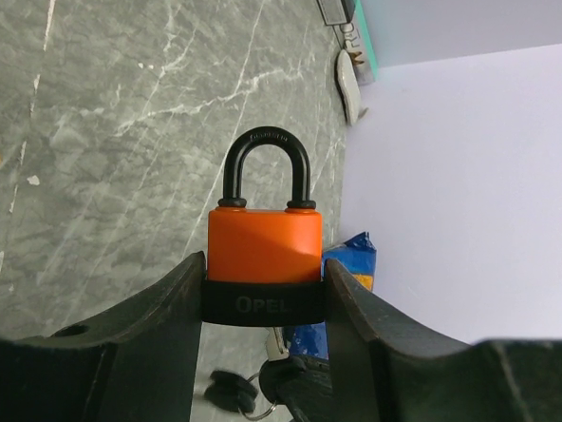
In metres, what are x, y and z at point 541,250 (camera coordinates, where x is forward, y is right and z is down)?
(0.624, 0.445, 0.067)

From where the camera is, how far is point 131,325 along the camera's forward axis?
78 millimetres

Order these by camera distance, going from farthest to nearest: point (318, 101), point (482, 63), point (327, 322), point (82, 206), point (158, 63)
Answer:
point (482, 63) → point (318, 101) → point (158, 63) → point (82, 206) → point (327, 322)

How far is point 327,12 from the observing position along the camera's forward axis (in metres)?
0.622

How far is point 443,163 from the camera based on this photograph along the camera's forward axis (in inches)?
28.45

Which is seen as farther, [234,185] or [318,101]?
[318,101]

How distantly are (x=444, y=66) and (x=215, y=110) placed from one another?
1.948 feet

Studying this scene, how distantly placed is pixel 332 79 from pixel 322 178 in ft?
0.630

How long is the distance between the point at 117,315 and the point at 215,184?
0.952 feet

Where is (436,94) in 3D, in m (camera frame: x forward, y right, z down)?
(0.756, 0.316, -0.236)

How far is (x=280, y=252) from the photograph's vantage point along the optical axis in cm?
12.9

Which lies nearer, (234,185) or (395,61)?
(234,185)

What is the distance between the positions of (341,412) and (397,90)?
798 millimetres

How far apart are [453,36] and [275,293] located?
2.496 feet

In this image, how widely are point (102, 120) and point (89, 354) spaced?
234 mm

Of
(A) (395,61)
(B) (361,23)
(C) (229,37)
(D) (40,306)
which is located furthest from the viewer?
(A) (395,61)

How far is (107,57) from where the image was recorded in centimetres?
25.6

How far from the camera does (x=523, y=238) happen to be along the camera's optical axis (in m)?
0.639

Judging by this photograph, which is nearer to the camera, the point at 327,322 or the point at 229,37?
the point at 327,322

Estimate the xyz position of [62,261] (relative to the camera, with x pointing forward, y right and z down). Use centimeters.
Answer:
(22.8, -13.5, 3.1)

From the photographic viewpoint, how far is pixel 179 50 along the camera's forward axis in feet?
1.054

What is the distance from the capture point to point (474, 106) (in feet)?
2.361

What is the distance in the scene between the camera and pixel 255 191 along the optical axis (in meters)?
0.441
